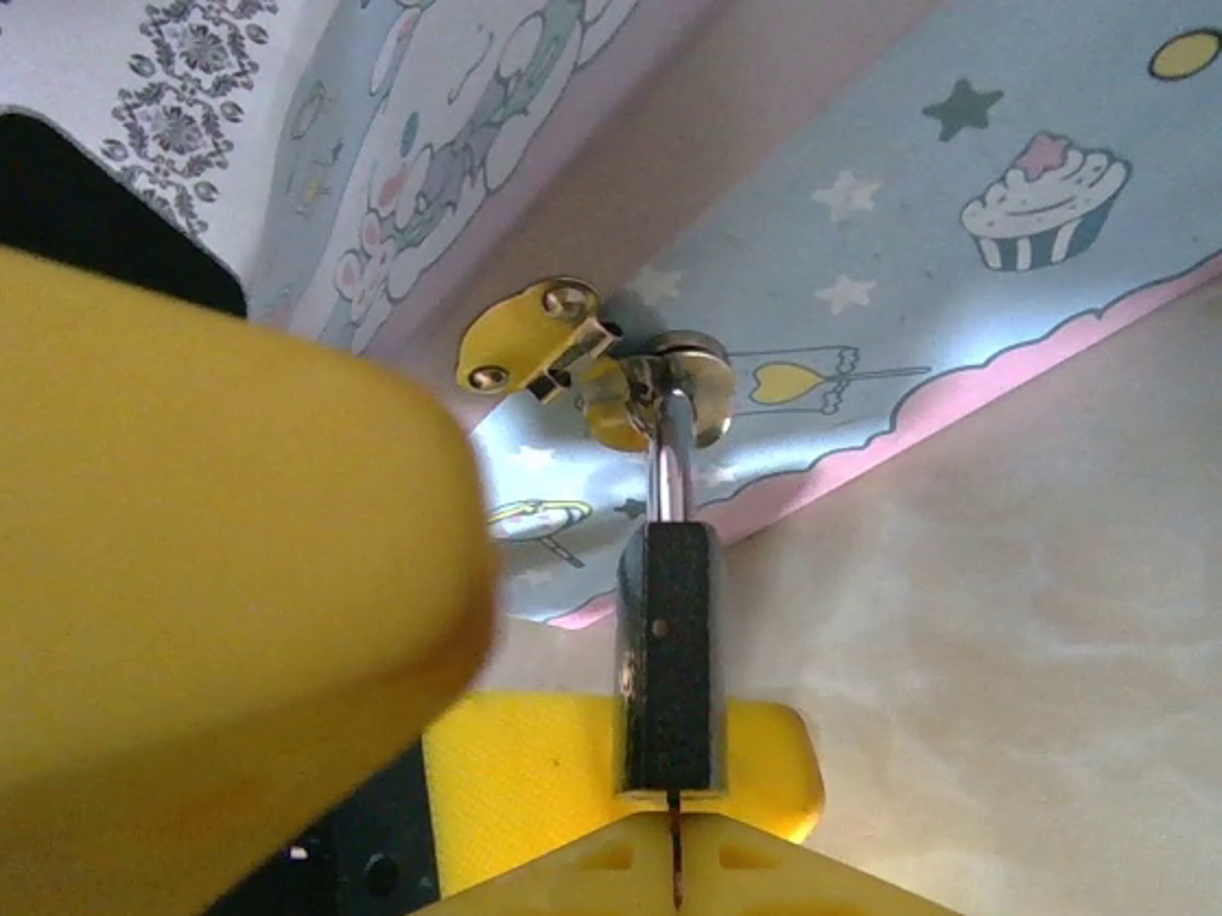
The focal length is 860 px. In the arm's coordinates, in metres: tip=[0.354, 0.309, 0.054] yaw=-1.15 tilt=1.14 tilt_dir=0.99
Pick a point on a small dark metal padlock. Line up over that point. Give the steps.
Small dark metal padlock: at (672, 667)
Going straight down, the gripper lands at: (902, 870)
Error right in the image ≈ 0.009 m, after correcting for the viewing angle (in raw pixels, the point is left of the landing spot)
Error up in the image ≈ 0.018 m
Image right, in the arm's axes = (cos(yaw), sin(yaw)) = (cos(-1.15), sin(-1.15)) = (0.408, -0.913)
Image up, in the arm's axes = (-sin(yaw), cos(yaw)) = (0.913, 0.408)
Move = error right * image right + error up * image up = 0.009 * (0.408, -0.913) + 0.018 * (0.913, 0.408) = (0.020, -0.001) m
Goal = tip + move = (0.354, 0.309) + (0.020, -0.001) = (0.374, 0.308) m
Length of the move = sqrt(0.020^2 + (-0.001)^2) = 0.02002 m
Already lined up (within 0.02 m)? 0.02002 >= 0.02, so no
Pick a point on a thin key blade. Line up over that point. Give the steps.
Thin key blade: at (676, 840)
Going straight down, the gripper lands at: (902, 870)
Error right in the image ≈ 0.009 m, after correcting for the viewing angle (in raw pixels, the point is left of the landing spot)
Error up in the image ≈ 0.001 m
Image right, in the arm's axes = (cos(yaw), sin(yaw)) = (cos(-1.15), sin(-1.15)) = (0.408, -0.913)
Image up, in the arm's axes = (-sin(yaw), cos(yaw)) = (0.913, 0.408)
Move = error right * image right + error up * image up = 0.009 * (0.408, -0.913) + 0.001 * (0.913, 0.408) = (0.005, -0.008) m
Goal = tip + move = (0.354, 0.309) + (0.005, -0.008) = (0.359, 0.301) m
Length of the move = sqrt(0.005^2 + (-0.008)^2) = 0.009 m
Already lined up (within 0.02 m)? 0.009 < 0.02, so yes
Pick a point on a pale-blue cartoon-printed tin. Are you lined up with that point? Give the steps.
Pale-blue cartoon-printed tin: at (884, 239)
Going straight down, the gripper lands at: (902, 870)
Error right in the image ≈ 0.037 m, after correcting for the viewing angle (in raw pixels, the point is left of the landing spot)
Error up in the image ≈ 0.061 m
Image right, in the arm's axes = (cos(yaw), sin(yaw)) = (cos(-1.15), sin(-1.15)) = (0.408, -0.913)
Image up, in the arm's axes = (-sin(yaw), cos(yaw)) = (0.913, 0.408)
Move = error right * image right + error up * image up = 0.037 * (0.408, -0.913) + 0.061 * (0.913, 0.408) = (0.071, -0.009) m
Goal = tip + move = (0.354, 0.309) + (0.071, -0.009) = (0.425, 0.300) m
Length of the move = sqrt(0.071^2 + (-0.009)^2) = 0.072 m
Lined up (within 0.02 m)? 0.072 >= 0.02, so no
